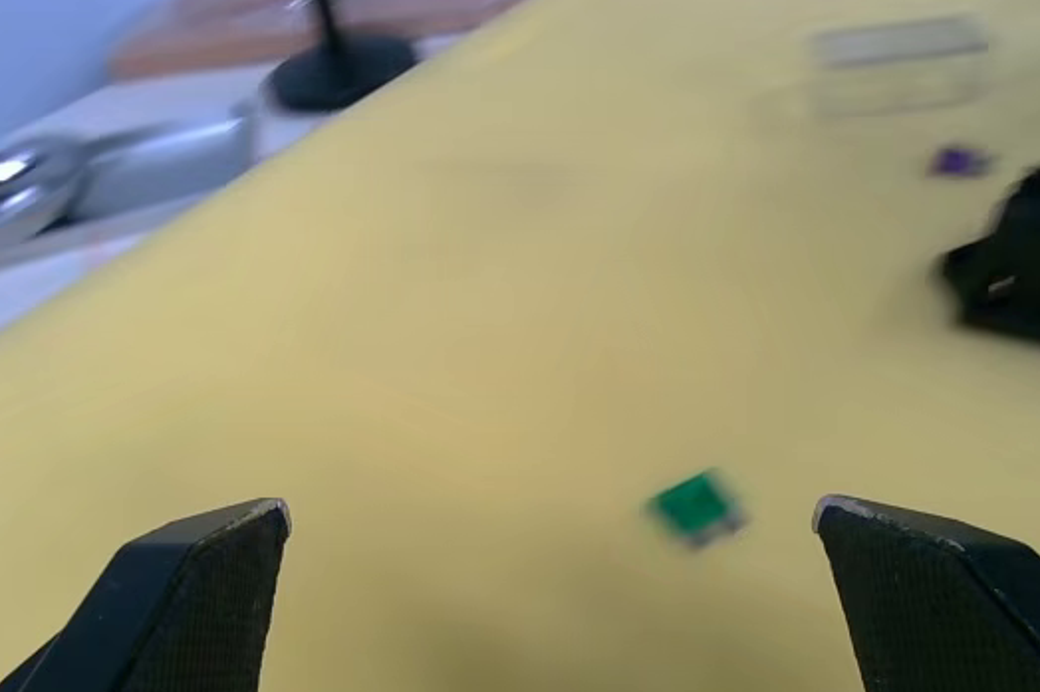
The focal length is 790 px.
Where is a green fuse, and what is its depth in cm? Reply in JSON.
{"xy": [701, 506], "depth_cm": 19.9}
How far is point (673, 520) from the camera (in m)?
0.197
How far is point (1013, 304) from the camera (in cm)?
22.0
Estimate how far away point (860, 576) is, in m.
0.092
